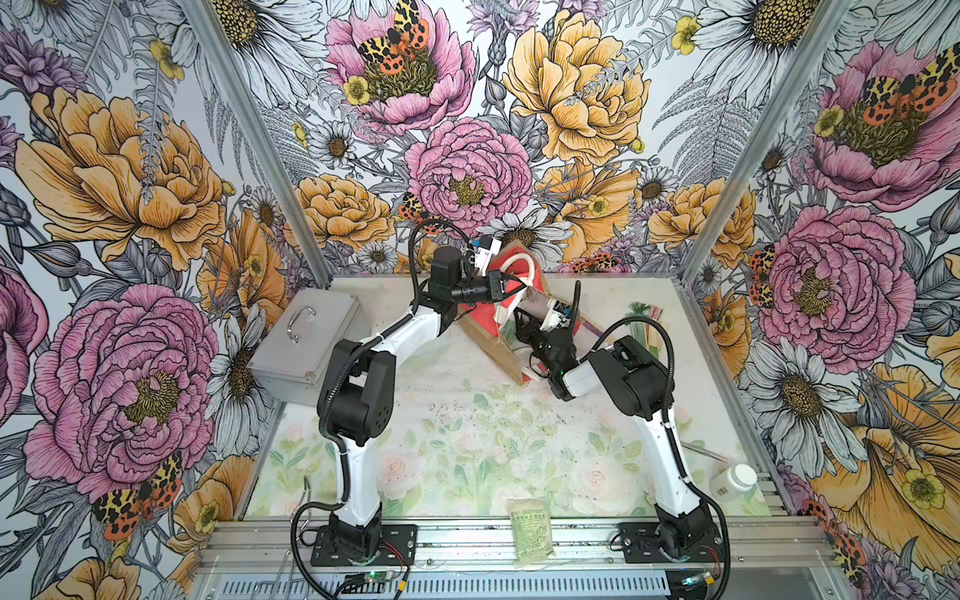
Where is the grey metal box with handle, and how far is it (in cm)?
(322, 320), 92.4 cm
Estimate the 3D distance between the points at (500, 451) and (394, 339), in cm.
42.9
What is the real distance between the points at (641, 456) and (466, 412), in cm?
42.0
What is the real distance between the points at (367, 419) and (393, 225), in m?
0.728
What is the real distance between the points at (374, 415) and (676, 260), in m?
1.091
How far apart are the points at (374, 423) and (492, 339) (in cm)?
36.8
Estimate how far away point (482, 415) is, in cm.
93.3
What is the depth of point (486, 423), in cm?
91.7
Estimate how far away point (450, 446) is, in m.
0.884
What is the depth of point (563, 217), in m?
1.111
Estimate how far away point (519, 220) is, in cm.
111.5
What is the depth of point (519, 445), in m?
0.888
